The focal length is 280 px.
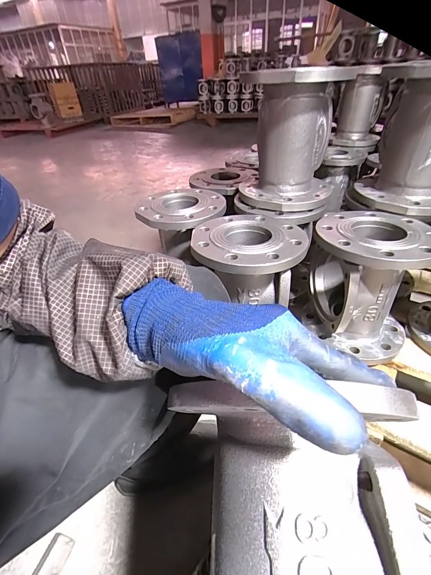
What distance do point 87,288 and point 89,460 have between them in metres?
0.17

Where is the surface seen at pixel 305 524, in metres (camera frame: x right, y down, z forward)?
(0.053, 0.139, 0.166)

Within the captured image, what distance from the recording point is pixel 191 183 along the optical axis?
2.413 feet

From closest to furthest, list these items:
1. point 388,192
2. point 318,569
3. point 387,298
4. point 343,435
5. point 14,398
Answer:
point 343,435, point 318,569, point 14,398, point 387,298, point 388,192

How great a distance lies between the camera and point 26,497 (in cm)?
24.6

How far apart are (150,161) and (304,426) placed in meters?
2.54

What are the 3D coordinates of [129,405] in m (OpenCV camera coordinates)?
(-0.078, 0.107, 0.257)

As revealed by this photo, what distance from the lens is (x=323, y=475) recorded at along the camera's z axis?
18.0 cm

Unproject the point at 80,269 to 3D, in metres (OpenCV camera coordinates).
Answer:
(-0.101, -0.014, 0.213)

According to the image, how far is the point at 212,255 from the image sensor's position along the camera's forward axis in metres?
0.42

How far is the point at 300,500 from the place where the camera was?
0.565ft

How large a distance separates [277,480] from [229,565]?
59mm

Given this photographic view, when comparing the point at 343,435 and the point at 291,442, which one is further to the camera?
the point at 291,442

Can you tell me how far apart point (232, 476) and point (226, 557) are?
0.145ft

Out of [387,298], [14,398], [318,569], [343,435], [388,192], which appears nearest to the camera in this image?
[343,435]

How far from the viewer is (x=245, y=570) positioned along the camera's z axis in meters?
0.17

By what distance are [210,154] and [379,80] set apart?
174.6 cm

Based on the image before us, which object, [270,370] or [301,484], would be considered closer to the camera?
[270,370]

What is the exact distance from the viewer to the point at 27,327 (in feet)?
0.77

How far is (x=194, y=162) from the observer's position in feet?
7.30

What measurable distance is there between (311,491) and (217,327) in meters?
0.12

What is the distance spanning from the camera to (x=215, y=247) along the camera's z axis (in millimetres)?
446

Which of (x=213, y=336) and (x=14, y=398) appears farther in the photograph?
(x=14, y=398)
